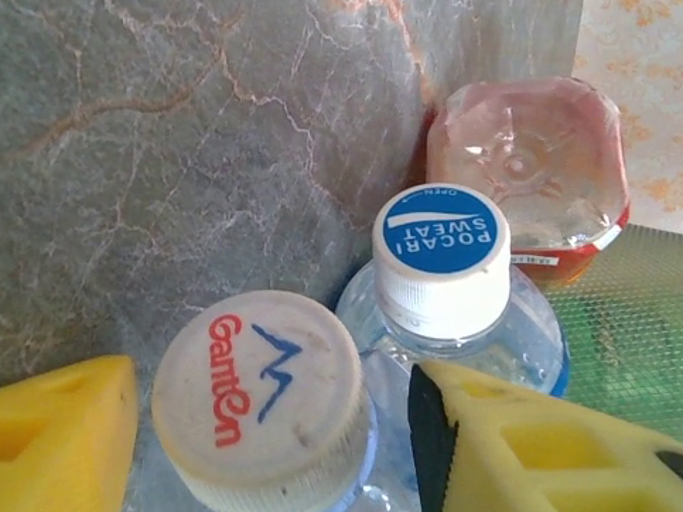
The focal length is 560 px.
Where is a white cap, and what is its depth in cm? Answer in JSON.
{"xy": [260, 400], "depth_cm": 7.7}
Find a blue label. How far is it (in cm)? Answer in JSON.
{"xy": [439, 231], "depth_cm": 12.2}
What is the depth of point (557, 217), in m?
0.162
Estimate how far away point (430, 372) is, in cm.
8.4
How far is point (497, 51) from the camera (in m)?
0.242
